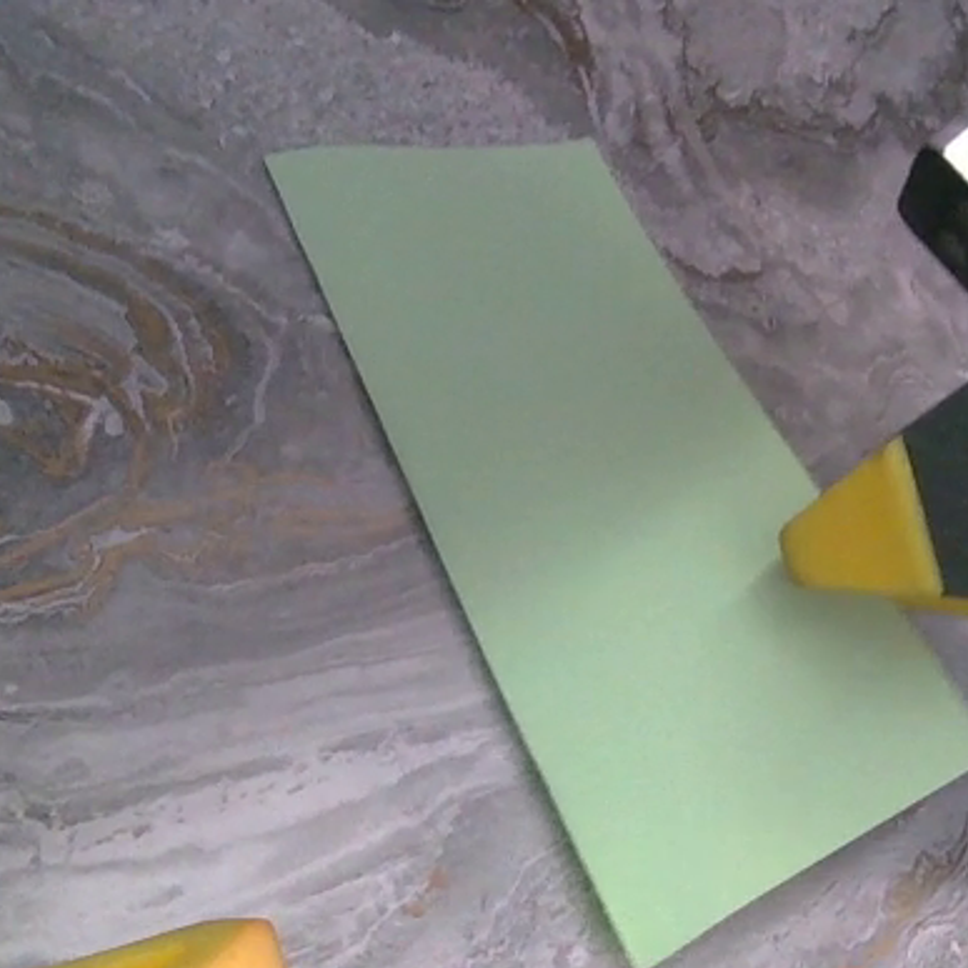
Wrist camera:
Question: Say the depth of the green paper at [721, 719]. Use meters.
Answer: about 0.258 meters

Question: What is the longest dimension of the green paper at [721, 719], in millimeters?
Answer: about 208 millimeters

